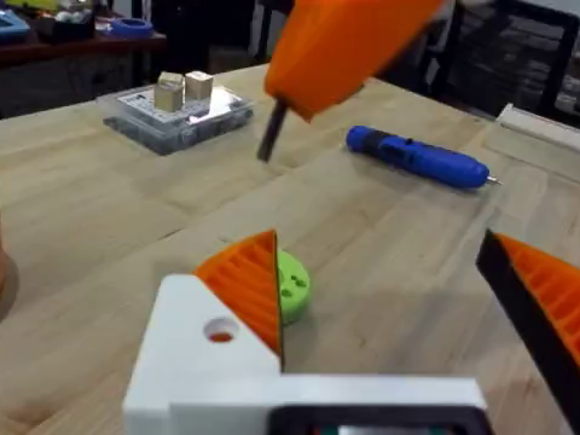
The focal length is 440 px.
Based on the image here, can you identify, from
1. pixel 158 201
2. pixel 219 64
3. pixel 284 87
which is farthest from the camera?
pixel 219 64

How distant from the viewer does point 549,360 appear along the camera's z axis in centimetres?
12.4

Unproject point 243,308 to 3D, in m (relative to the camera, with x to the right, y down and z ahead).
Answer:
(-0.012, 0.023, 0.109)

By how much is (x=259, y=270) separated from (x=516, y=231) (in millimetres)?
518

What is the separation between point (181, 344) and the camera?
0.10 metres

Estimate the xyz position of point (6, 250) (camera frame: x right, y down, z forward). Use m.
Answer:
(-0.244, 0.029, 0.371)

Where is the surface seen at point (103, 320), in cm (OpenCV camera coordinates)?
(-14.3, 7.9, 33.2)

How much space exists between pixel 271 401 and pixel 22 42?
1299 mm

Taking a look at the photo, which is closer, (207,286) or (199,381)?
(199,381)

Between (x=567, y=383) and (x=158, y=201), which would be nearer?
(x=567, y=383)

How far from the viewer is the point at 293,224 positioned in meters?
0.48

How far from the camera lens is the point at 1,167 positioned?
1.532ft

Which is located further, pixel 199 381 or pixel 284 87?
pixel 284 87

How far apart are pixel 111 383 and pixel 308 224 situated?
0.26 metres

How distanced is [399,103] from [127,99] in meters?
0.53

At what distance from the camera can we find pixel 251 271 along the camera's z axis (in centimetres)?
12.4

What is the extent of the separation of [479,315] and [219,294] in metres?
0.36

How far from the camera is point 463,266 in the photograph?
0.47 meters

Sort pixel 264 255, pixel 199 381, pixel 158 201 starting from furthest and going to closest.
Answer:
pixel 158 201, pixel 264 255, pixel 199 381

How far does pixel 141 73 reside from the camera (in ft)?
6.05

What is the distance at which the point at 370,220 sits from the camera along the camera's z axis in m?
0.52

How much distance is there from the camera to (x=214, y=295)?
0.369ft

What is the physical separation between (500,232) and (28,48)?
1.14 metres
